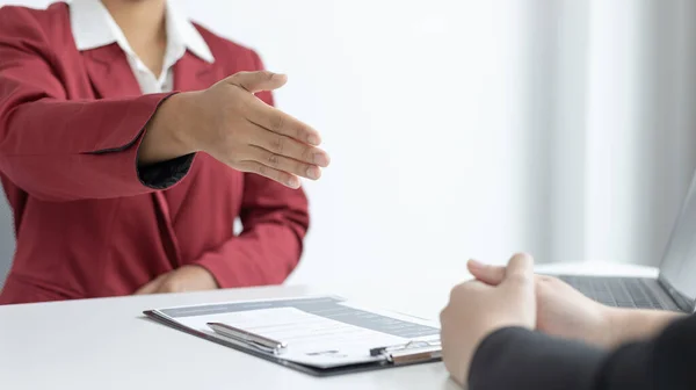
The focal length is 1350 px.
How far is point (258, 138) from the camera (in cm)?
163.1
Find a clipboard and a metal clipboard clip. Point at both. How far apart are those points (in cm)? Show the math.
Clipboard: pixel (277, 347), depth ≈ 135.6 cm
Metal clipboard clip: pixel (410, 352), depth ≈ 133.7 cm
Difference in the image plane ≈ 13.2 cm
Depth difference = 135.6 - 133.7 = 1.9 cm
Total distance = √(difference in the image plane² + depth difference²) = √(13.2² + 1.9²) = 13.3 cm
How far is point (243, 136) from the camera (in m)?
1.641
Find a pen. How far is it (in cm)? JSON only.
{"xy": [248, 338], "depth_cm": 140.7}
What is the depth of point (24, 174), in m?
2.056
